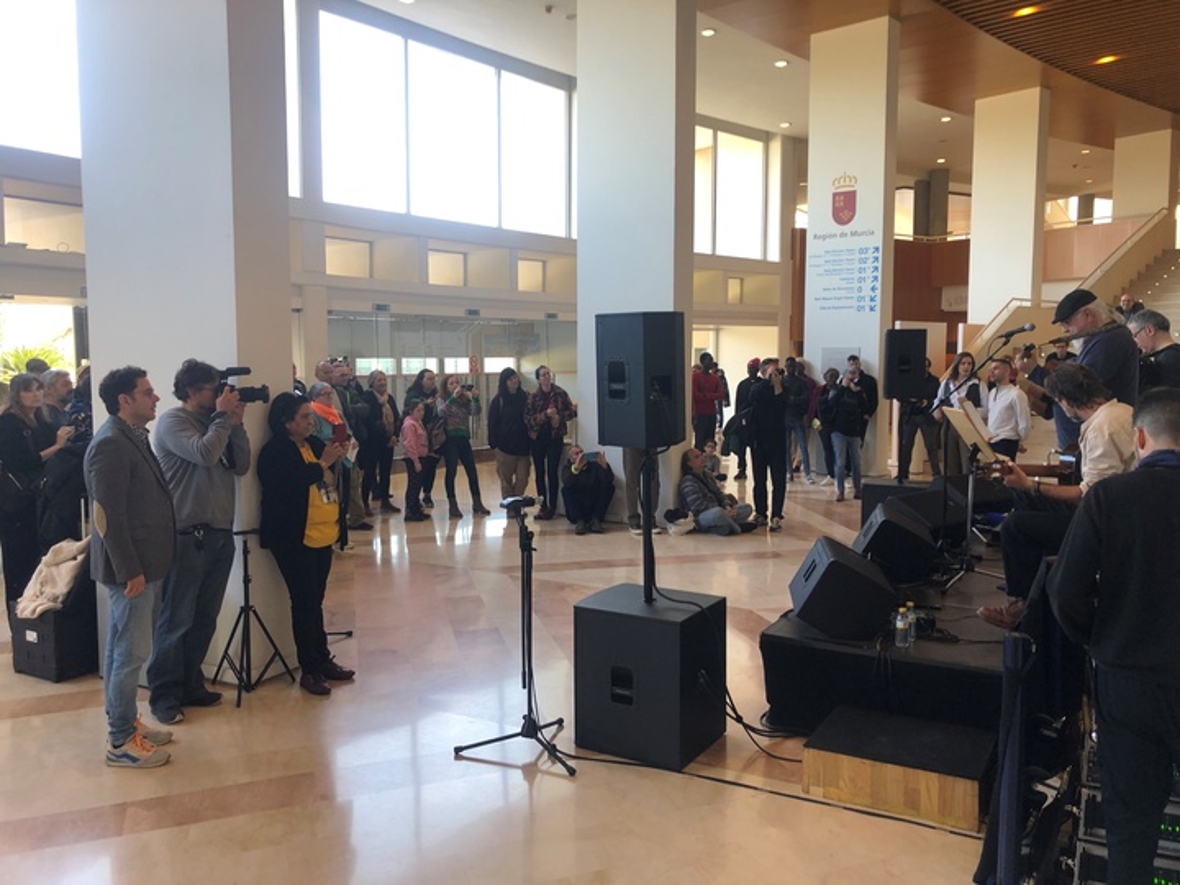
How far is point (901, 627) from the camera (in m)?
3.941
